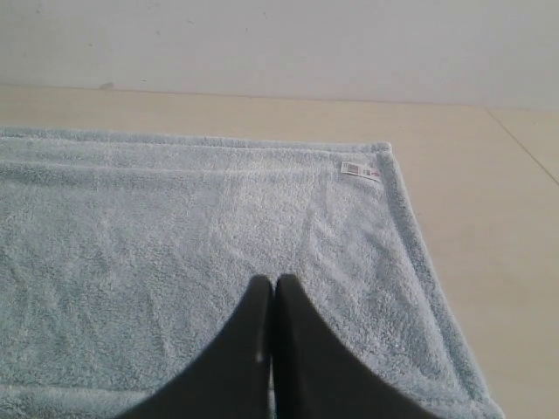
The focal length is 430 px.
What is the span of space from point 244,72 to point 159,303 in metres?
0.393

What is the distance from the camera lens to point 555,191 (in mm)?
491

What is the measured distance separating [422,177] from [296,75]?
24.6 cm

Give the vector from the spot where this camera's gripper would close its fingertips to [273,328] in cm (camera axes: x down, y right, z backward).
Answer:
(-0.2, 0.0, 2.5)

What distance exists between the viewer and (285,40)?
0.595 metres

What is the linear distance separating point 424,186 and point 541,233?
0.120 m

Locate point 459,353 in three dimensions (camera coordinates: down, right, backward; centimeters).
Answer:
(11.7, 13.0, -31.1)

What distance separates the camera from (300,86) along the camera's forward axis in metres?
0.644

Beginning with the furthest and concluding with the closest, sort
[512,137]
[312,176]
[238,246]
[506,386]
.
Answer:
1. [512,137]
2. [312,176]
3. [238,246]
4. [506,386]

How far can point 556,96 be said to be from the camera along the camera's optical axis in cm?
66.0

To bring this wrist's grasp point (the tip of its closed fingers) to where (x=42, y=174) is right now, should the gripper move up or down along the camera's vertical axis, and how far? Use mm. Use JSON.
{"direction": "up", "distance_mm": 49}

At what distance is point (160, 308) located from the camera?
1.082ft

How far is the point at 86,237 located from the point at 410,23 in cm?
47.9

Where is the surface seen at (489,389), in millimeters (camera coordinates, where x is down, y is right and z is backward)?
(133, 142, -291)

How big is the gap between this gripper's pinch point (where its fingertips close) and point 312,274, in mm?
249

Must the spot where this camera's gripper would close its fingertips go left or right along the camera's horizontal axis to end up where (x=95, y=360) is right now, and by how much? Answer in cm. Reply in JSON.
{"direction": "left", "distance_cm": 12.2}

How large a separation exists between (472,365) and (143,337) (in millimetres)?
233

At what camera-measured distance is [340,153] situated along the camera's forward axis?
529mm

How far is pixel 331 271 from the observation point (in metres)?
0.370

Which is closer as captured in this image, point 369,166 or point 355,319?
point 355,319

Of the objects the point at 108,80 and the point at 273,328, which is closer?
the point at 273,328

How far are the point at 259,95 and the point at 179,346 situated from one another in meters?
0.433

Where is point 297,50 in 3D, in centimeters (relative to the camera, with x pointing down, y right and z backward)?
(-19.8, 2.7, -60.6)

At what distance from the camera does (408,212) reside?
17.29 inches

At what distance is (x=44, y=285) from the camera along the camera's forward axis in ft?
1.122

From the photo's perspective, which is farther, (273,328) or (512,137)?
(512,137)

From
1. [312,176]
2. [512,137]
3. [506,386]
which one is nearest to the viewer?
[506,386]
